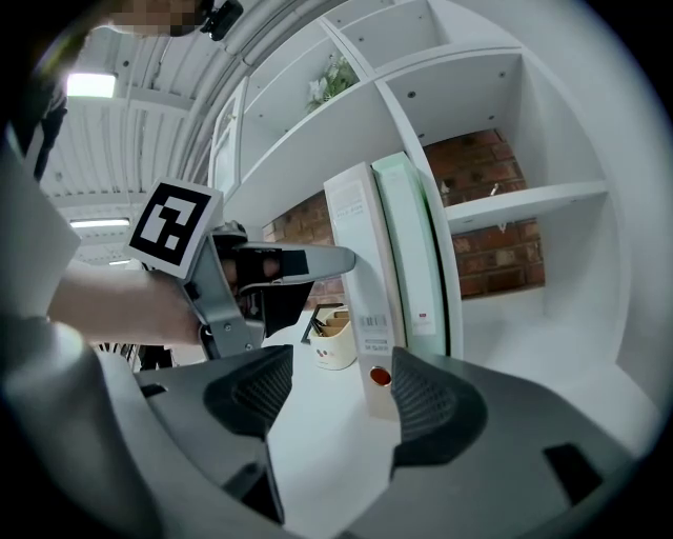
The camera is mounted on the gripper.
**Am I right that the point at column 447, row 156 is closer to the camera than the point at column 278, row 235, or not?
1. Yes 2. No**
1

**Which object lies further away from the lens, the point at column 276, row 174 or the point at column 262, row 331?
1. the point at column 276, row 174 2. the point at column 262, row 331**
1

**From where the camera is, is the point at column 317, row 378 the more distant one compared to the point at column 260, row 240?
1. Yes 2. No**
2

